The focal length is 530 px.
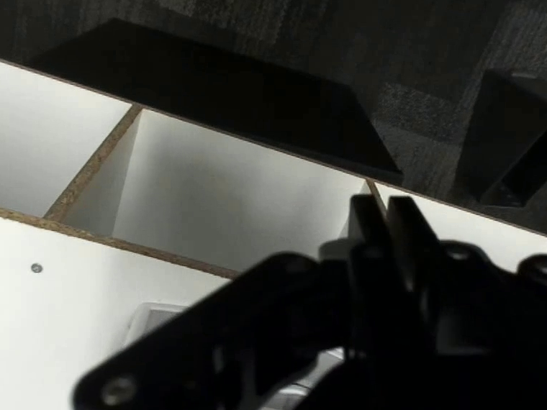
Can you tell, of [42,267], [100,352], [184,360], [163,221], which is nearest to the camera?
[184,360]

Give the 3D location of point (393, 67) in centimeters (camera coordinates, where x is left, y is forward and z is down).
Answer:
(-24.9, 109.2, -28.5)

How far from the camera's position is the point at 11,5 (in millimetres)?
1036

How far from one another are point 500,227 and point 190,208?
41.9cm

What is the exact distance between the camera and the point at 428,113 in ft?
3.741

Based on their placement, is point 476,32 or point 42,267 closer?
point 42,267

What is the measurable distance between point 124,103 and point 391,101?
0.668 metres

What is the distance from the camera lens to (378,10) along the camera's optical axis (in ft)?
3.415

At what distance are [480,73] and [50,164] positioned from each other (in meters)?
0.867

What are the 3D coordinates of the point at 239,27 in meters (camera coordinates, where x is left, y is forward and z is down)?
(0.067, 1.054, -0.353)

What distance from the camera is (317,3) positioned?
1035 millimetres

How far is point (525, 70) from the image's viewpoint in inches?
43.37

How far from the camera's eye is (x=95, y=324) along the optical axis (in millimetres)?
394

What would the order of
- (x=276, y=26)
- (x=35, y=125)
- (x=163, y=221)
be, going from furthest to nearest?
(x=276, y=26)
(x=163, y=221)
(x=35, y=125)

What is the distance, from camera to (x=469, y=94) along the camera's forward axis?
1.122 metres

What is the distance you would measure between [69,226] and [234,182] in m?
0.293

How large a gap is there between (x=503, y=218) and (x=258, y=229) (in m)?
0.823

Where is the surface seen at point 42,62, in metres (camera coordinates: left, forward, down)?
(0.296, 0.689, -0.183)

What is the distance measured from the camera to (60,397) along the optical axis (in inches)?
16.71

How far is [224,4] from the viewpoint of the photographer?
103.5cm

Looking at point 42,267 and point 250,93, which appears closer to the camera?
point 42,267

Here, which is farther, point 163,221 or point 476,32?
point 476,32

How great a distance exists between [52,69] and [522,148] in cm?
77.7
